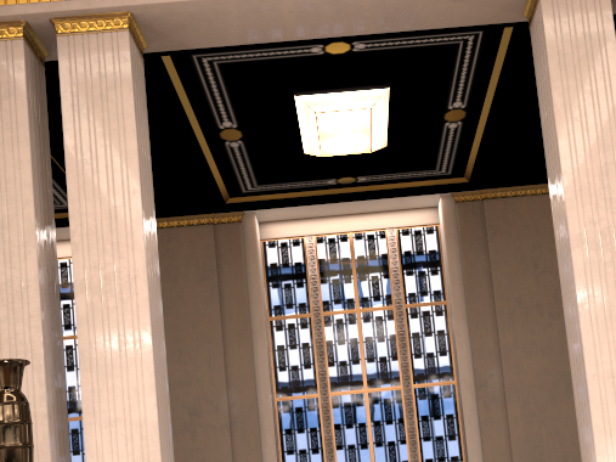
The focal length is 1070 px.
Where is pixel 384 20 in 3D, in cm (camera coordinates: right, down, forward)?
(81, -216, 1160)

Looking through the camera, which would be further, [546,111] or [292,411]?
[292,411]

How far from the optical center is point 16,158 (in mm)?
10793

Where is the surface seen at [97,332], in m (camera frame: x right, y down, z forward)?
(-1.98, 0.97, 10.29)

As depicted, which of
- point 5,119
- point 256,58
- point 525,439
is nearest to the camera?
point 5,119

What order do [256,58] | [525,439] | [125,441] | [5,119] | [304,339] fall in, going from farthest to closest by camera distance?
1. [304,339]
2. [525,439]
3. [256,58]
4. [5,119]
5. [125,441]

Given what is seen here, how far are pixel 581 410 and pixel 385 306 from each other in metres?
7.60

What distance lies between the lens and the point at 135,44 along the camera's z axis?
11376 mm

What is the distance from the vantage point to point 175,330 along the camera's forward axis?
56.1ft

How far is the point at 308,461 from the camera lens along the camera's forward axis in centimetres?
1706

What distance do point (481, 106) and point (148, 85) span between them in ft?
14.5

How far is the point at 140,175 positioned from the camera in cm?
1072

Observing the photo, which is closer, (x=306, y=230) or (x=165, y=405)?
(x=165, y=405)

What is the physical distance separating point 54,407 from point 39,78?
341cm

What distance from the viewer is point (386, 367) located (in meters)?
17.4

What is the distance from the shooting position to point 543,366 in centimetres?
1661

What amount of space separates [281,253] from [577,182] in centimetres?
823

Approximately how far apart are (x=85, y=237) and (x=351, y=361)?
7748 mm

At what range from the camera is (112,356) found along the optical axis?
10.2 meters

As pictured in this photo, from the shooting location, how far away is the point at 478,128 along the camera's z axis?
15.2 metres

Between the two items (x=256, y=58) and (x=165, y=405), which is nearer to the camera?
(x=165, y=405)

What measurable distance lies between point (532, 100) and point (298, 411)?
6.43 meters

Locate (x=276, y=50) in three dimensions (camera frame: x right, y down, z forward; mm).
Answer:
(-332, -1971, 12474)
